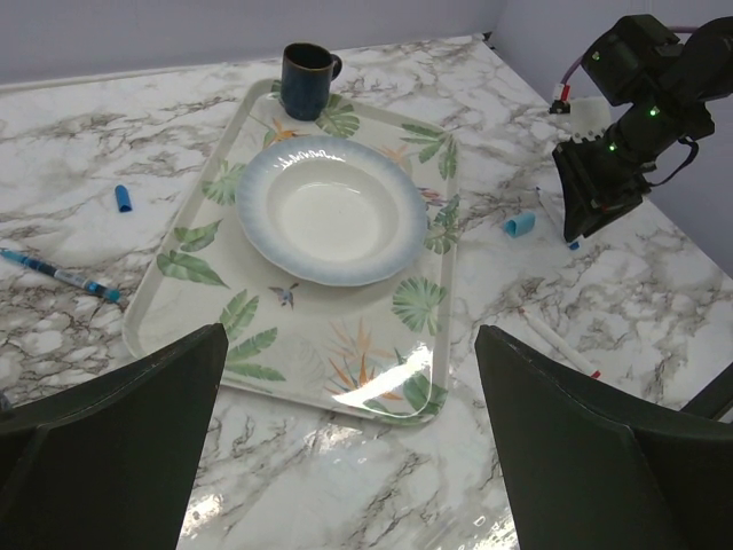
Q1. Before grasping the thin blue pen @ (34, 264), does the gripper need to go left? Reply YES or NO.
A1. YES

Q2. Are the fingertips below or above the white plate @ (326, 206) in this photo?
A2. below

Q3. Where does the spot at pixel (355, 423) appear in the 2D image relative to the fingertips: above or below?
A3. below

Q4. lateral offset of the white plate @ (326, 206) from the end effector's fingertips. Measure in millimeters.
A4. 43 millimeters to the left

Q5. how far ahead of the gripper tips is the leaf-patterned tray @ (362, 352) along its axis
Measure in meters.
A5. 0.151 meters

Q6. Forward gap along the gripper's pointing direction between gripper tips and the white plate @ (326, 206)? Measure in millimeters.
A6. 318 millimeters

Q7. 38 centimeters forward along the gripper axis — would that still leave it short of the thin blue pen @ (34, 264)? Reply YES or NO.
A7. NO

